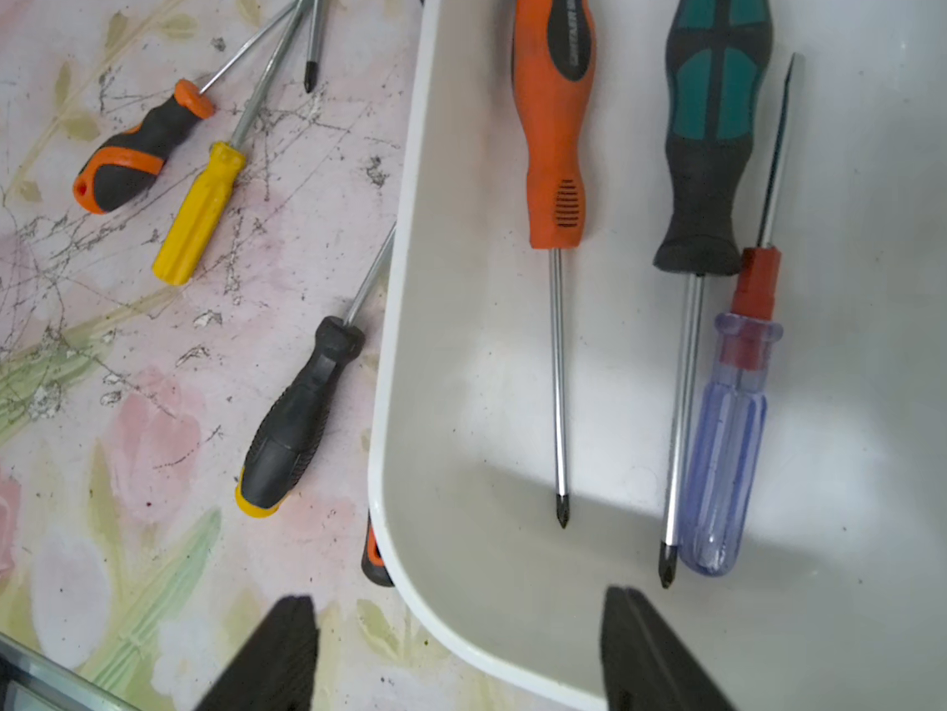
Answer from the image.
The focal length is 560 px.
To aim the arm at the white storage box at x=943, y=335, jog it 141 mm to the right and 7 mm up.
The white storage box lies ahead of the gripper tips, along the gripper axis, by 80 mm.
